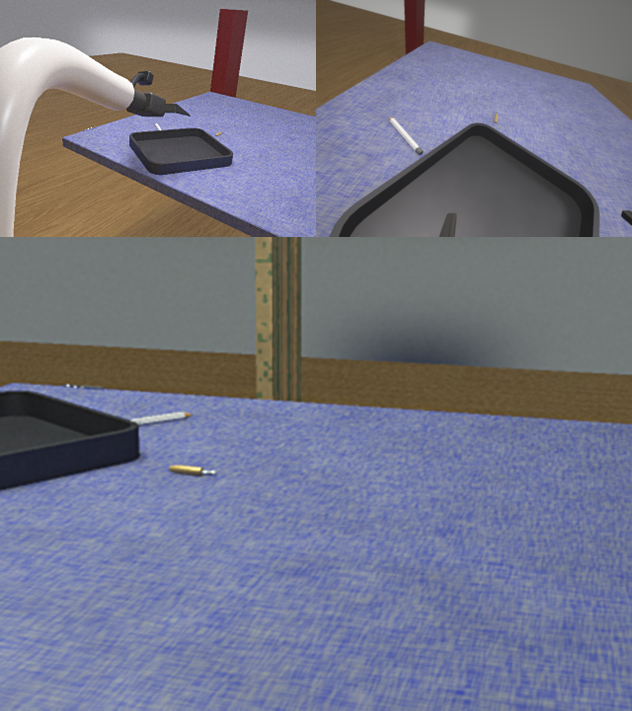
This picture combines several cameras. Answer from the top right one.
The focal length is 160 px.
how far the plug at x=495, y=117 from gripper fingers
The plug at x=495, y=117 is 26.7 centimeters away.
